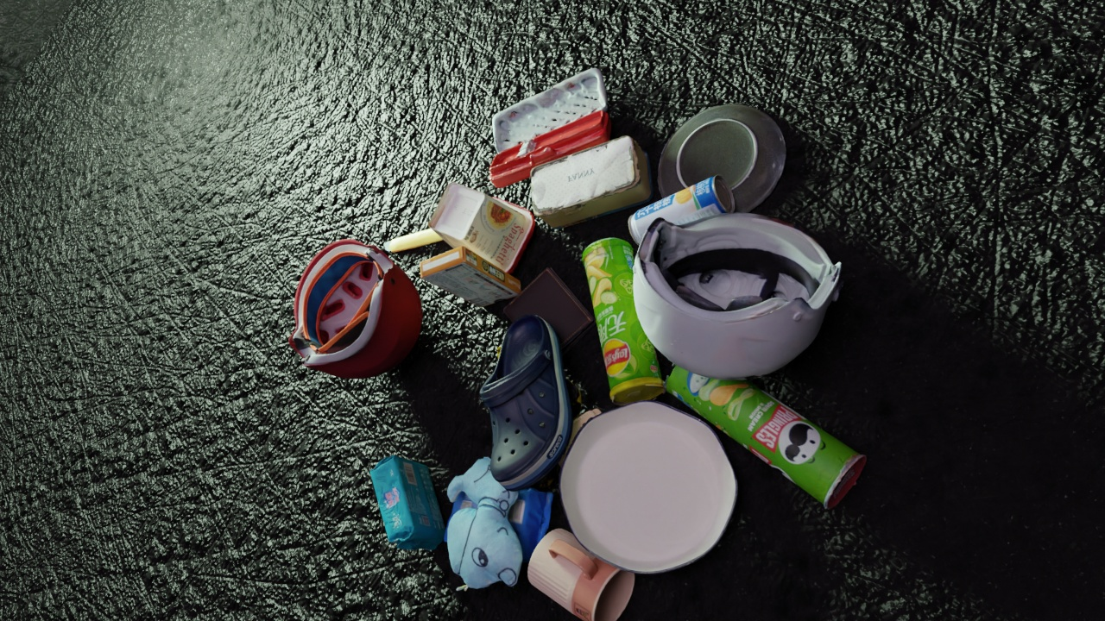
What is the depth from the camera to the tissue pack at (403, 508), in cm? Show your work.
Edges: (394, 455), (421, 548)
Physical size across the view ≈ 13.7 cm
Apparent size = √((421 − 394)² + (548 − 455)²) = 97 px
Focal length ≈ 790 px
Depth = focal length × physical size ÷ apparent size = 790 × 13.7 ÷ 97 = 111.6 cm
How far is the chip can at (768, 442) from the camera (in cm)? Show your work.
Edges: (676, 366), (847, 492)
Physical size across the view ≈ 24.7 cm
Apparent size = √((847 − 676)² + (492 − 366)²) = 212 px
Depth = focal length × physical size ÷ apparent size = 790 × 24.7 ÷ 212 = 92.0 cm
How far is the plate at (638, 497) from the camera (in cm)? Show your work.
Edges: (560, 487), (736, 487)
Physical size across the view ≈ 21.1 cm
Apparent size = 736 − 560 = 176 px
Depth = focal length × physical size ÷ apparent size = 790 × 21.1 ÷ 176 = 94.7 cm
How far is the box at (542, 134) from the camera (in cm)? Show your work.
Edges: (489, 168), (607, 113)
Physical size across the view ≈ 19.9 cm
Apparent size = √((607 − 489)² + (168 − 113)²) = 130 px
Depth = focal length × physical size ÷ apparent size = 790 × 19.9 ÷ 130 = 120.9 cm
